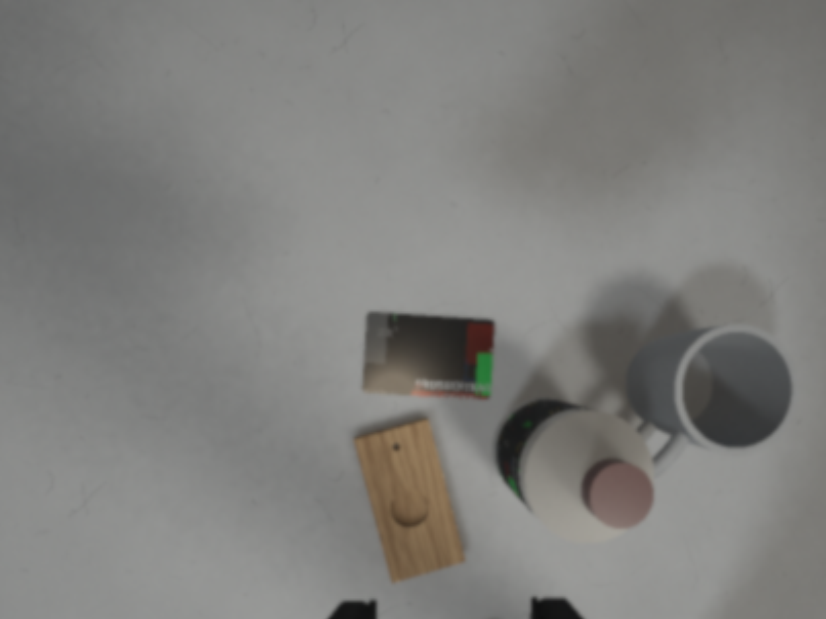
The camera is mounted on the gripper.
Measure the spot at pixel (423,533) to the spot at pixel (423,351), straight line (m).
0.12
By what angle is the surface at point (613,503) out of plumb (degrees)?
90
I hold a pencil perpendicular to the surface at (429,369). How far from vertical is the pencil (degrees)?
0
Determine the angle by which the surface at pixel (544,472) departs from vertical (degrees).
38
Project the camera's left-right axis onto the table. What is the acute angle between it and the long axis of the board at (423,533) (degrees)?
75
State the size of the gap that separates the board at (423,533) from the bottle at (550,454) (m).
0.04
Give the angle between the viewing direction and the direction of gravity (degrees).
5
